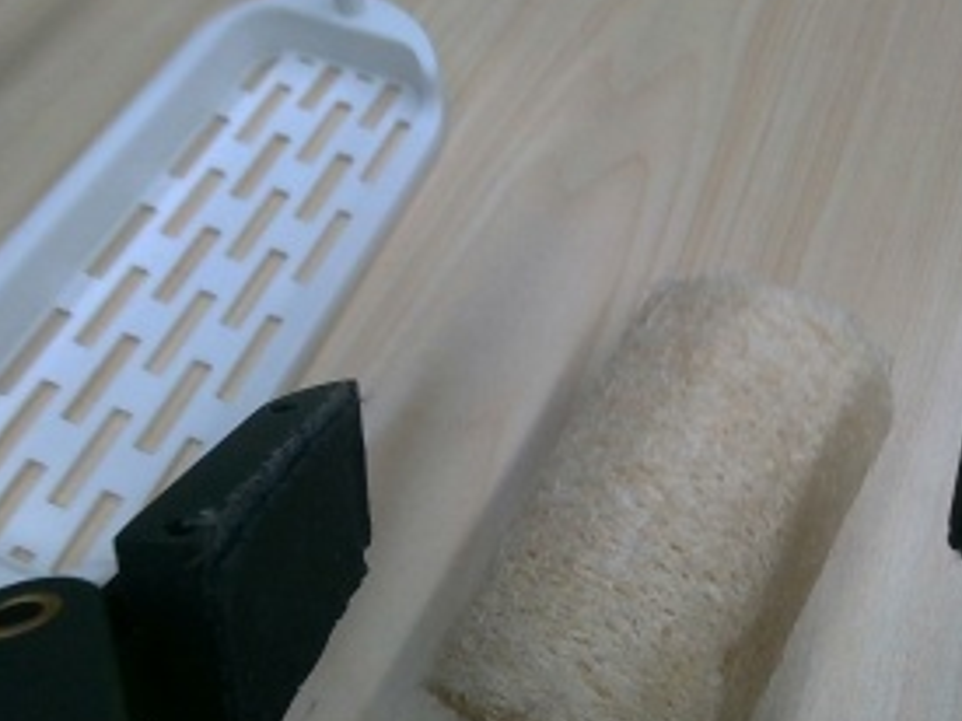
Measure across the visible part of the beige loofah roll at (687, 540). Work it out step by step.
Physical span ~ 4.5 cm
Endpoints: (539, 466), (802, 597)
Span in pixels = sqrt((802 - 539)**2 + (597 - 466)**2) = 294 px
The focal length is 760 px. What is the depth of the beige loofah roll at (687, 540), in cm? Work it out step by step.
Distance from the camera = focal length * physical span / span in pixels = 760 * 4.5 / 294 = 11.6 cm
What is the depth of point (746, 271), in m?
0.185
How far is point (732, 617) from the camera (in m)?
0.105
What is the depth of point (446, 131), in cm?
19.8
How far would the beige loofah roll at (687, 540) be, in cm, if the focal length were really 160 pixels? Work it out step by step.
Distance from the camera = focal length * physical span / span in pixels = 160 * 4.5 / 294 = 2.4 cm
